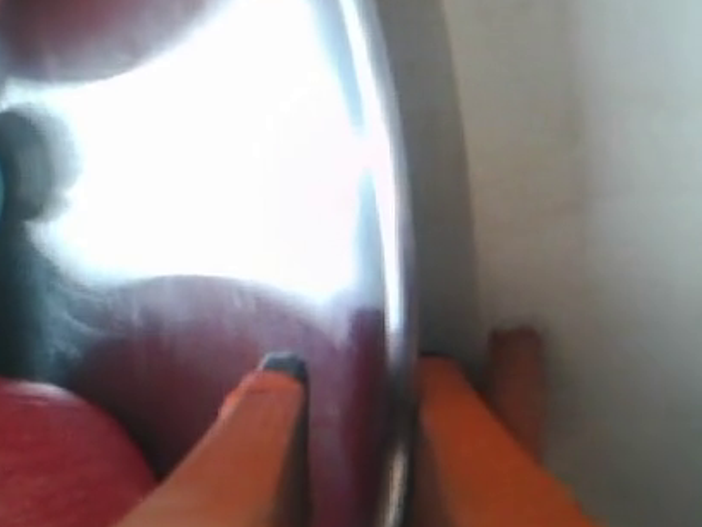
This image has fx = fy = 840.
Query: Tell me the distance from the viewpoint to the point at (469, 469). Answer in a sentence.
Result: The camera depth at the point at (469, 469) is 8.8 cm.
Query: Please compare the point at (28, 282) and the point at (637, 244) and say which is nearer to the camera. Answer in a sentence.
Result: Of the point at (28, 282) and the point at (637, 244), nearest the camera position is the point at (637, 244).
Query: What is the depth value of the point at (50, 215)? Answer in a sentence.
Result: The image puts the point at (50, 215) at a depth of 17.3 cm.
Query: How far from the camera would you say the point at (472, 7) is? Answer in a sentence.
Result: The point at (472, 7) sits 10.2 cm from the camera.
